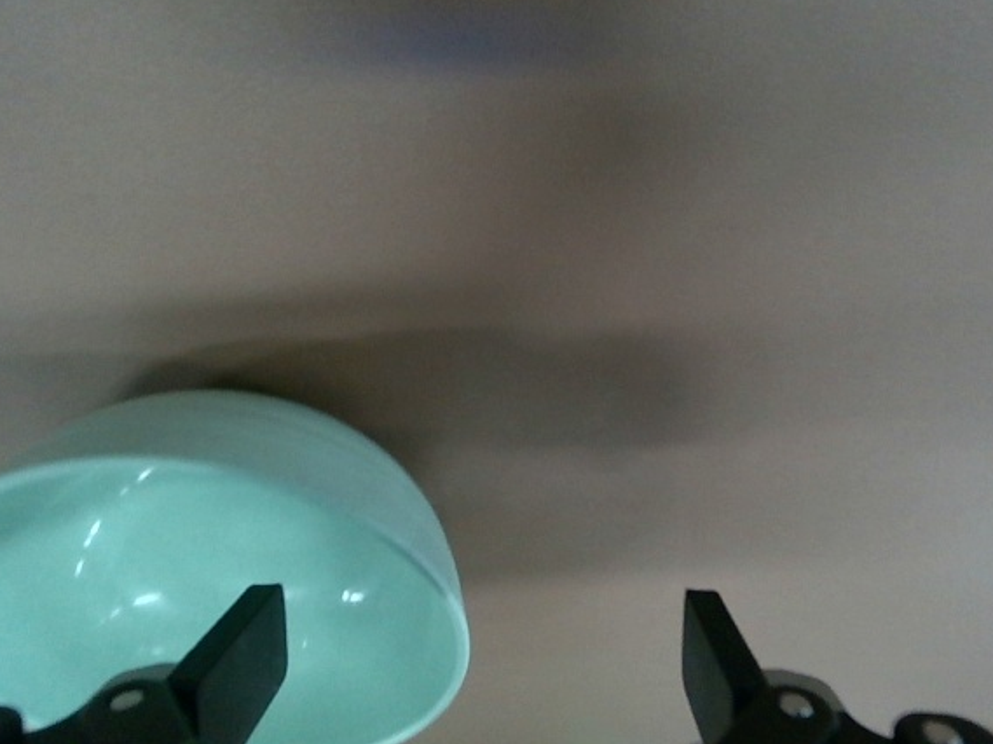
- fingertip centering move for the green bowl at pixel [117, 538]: 12 cm left; 0 cm up
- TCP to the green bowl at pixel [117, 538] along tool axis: 4 cm
